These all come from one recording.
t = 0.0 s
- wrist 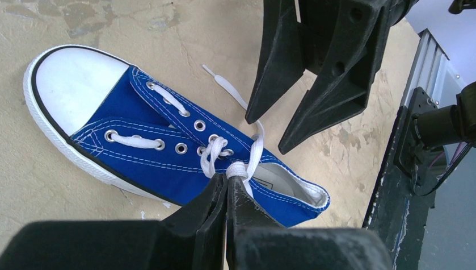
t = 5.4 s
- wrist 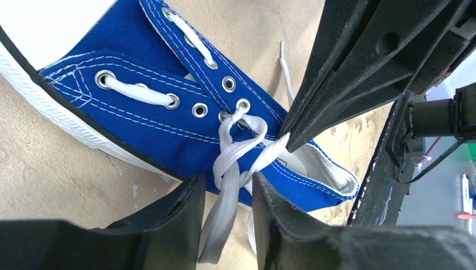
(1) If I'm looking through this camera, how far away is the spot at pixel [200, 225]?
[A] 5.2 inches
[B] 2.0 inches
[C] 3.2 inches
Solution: A
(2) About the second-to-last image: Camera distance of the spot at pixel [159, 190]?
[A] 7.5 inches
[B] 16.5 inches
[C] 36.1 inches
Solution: A
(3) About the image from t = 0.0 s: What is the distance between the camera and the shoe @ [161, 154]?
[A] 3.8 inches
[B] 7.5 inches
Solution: B
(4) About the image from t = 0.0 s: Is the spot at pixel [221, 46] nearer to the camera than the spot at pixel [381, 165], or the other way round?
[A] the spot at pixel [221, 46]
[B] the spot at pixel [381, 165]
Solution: A
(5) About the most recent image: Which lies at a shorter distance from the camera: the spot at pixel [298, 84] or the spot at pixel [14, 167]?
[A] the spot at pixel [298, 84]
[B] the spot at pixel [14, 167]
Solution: B
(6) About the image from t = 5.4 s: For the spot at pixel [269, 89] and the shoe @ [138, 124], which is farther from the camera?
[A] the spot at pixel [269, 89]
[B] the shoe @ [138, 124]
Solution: A
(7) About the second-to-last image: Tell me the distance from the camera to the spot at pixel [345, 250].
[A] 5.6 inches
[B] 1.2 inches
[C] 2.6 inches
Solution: B
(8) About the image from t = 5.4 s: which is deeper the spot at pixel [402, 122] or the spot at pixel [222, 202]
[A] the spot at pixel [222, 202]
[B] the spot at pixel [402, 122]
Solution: B
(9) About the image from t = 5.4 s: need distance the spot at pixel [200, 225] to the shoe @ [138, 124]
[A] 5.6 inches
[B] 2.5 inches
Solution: B
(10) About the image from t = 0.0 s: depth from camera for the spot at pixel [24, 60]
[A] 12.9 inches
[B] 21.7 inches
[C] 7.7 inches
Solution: C
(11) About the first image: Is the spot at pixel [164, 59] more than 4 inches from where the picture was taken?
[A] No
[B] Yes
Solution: B
